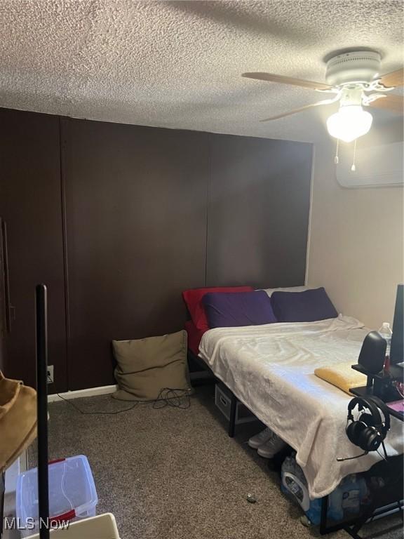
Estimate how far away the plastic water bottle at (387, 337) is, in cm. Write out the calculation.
Edges: (382, 322), (389, 366)
Physical size across the view ~ 27.3 cm
Size in pixels = sqrt((389 - 382)**2 + (366 - 322)**2) = 45 px
Focal length ~ 390 px
Distance = focal length * physical size / size in pixels = 390 * 27.3 / 45 = 236.6 cm
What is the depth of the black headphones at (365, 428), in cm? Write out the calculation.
Edges: (367, 397), (367, 453)
Physical size across the view ~ 23.7 cm
Size in pixels = 453 - 397 = 56 px
Distance = focal length * physical size / size in pixels = 390 * 23.7 / 56 = 165.1 cm
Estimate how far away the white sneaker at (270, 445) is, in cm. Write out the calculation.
Edges: (260, 456), (281, 438)
Physical size across the view ~ 17.2 cm
Size in pixels = sqrt((281 - 260)**2 + (456 - 438)**2) = 28 px
Distance = focal length * physical size / size in pixels = 390 * 17.2 / 28 = 239.6 cm
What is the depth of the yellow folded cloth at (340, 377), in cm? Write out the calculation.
Edges: (314, 370), (366, 381)
Physical size across the view ~ 28.9 cm
Size in pixels = sqrt((366 - 314)**2 + (381 - 370)**2) = 53 px
Distance = focal length * physical size / size in pixels = 390 * 28.9 / 53 = 212.7 cm
